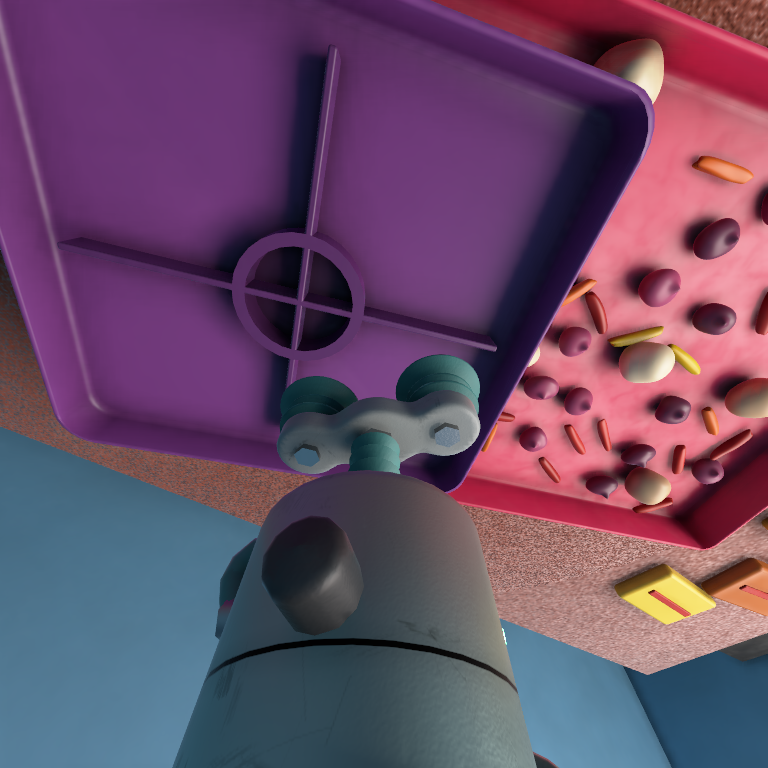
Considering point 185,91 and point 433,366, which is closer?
point 433,366

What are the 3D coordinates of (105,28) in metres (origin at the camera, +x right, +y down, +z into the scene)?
(-0.175, -0.224, 0.209)

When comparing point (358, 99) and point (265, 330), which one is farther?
point (265, 330)

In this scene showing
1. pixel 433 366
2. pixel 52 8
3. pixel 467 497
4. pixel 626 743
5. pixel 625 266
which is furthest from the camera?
pixel 626 743

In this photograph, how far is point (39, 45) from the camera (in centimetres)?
21.2

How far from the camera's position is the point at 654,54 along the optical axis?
0.229m

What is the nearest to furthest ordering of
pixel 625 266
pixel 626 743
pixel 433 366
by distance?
pixel 433 366 < pixel 625 266 < pixel 626 743

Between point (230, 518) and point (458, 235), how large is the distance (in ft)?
3.060

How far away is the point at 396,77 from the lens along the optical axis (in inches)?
8.85

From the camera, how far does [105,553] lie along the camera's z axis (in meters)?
0.704

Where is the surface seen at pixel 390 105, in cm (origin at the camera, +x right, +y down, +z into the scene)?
(0.5, -19.5, 23.3)

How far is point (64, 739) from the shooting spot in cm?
51.6

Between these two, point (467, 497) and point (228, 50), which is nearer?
point (228, 50)

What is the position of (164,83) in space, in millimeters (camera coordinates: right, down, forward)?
(-148, -202, 223)

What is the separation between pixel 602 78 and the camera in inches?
7.76

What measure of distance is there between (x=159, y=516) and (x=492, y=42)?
1017 mm

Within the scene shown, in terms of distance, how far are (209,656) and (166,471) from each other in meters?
0.450

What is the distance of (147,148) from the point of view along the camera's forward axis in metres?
0.242

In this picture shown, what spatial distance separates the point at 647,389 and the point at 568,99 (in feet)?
1.132

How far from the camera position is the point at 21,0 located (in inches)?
7.93

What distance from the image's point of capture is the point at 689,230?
32.4cm

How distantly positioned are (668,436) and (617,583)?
1.304ft

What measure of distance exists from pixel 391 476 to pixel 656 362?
1.351 feet
